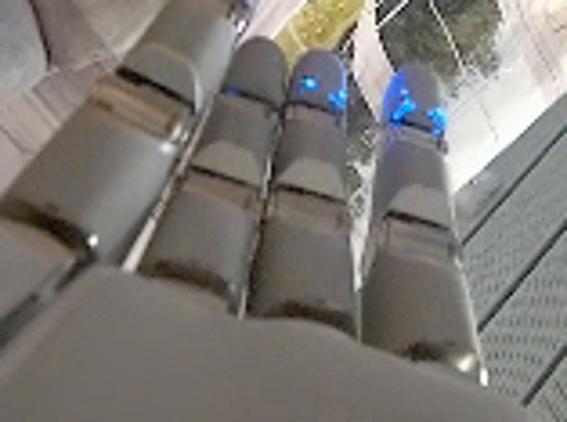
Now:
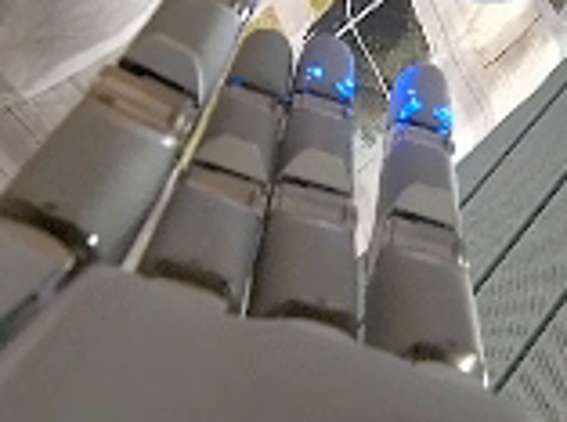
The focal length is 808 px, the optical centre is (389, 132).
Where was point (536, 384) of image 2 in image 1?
out of view
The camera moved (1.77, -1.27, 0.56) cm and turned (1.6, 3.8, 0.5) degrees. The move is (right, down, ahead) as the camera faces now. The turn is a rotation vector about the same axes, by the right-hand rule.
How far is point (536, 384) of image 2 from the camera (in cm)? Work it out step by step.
Match in image 1: out of view, so can't triangulate
Depth by eye: about 155.8 cm
